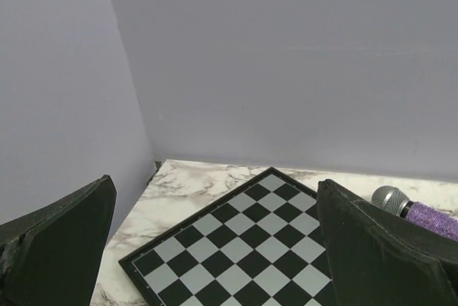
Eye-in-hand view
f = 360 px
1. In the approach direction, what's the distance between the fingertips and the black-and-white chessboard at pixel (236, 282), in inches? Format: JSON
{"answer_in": 3.1}
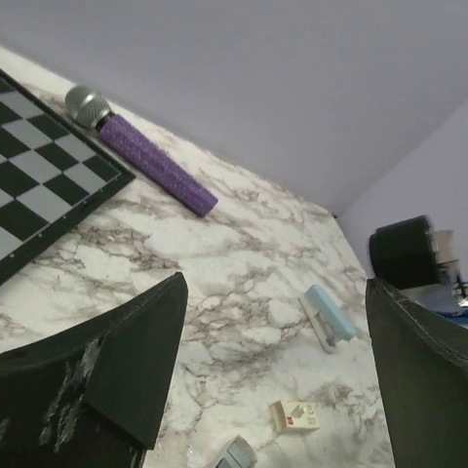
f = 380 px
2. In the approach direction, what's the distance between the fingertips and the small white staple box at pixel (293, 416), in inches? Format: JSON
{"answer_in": 1.5}
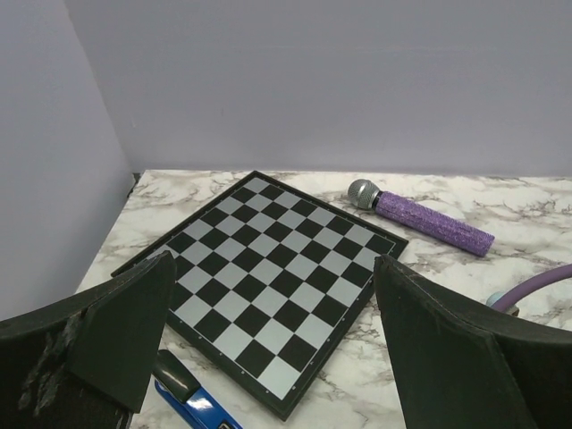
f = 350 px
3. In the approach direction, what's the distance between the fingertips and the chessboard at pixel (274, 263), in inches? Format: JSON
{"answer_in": 7.8}
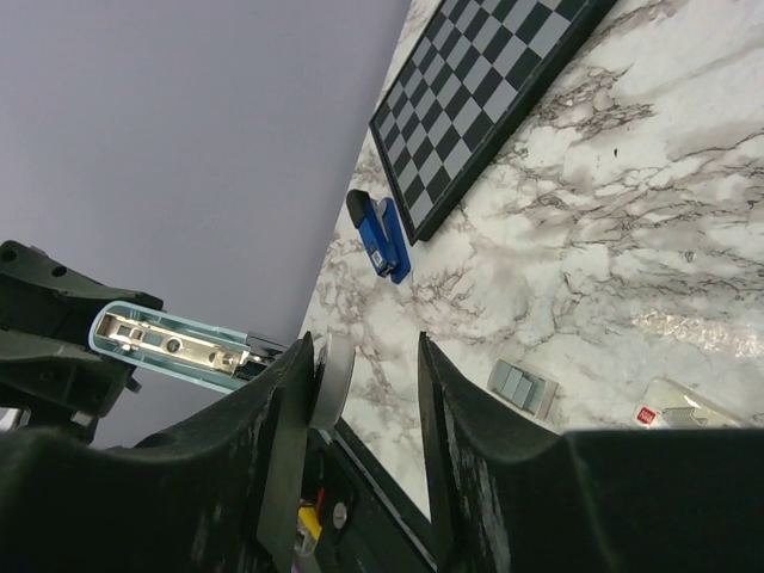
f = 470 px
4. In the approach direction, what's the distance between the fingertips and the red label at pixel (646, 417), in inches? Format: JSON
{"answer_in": 1.4}
